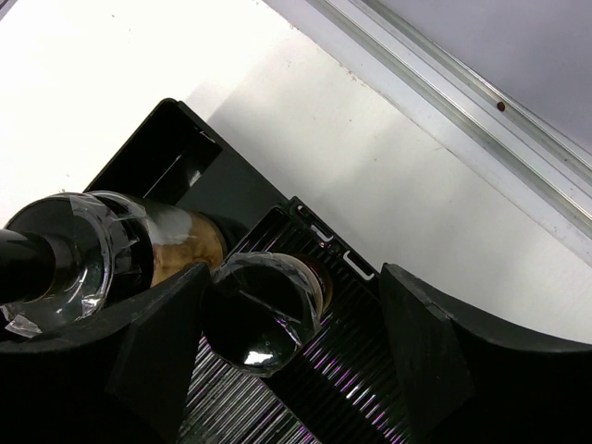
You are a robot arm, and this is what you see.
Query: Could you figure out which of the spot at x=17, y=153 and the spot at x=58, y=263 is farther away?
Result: the spot at x=17, y=153
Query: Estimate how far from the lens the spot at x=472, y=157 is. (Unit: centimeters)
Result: 23.1 cm
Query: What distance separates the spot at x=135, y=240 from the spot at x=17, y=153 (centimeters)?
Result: 20.7 cm
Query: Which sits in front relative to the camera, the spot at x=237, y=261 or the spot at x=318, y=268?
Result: the spot at x=237, y=261
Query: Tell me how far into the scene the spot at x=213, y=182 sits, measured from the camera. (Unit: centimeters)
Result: 24.3 cm
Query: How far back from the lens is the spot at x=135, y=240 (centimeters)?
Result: 14.3 cm
